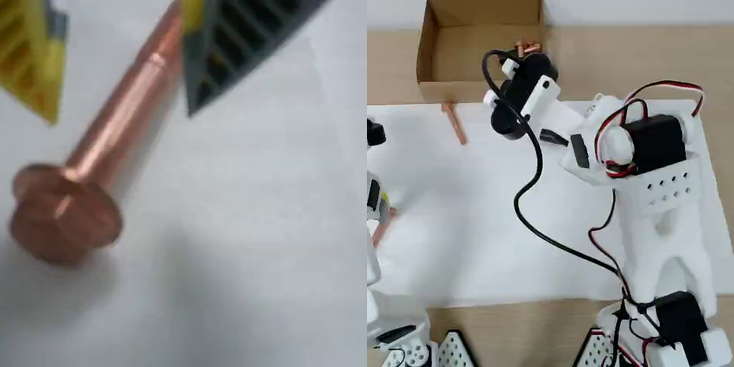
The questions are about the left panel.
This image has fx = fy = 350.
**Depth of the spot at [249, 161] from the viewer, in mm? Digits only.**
146

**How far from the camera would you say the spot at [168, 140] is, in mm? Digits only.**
140

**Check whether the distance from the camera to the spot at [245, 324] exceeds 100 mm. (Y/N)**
Y

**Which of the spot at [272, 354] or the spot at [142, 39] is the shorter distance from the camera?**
spot at [142, 39]

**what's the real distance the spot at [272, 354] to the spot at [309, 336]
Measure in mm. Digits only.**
23

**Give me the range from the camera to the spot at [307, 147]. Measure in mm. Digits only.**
145

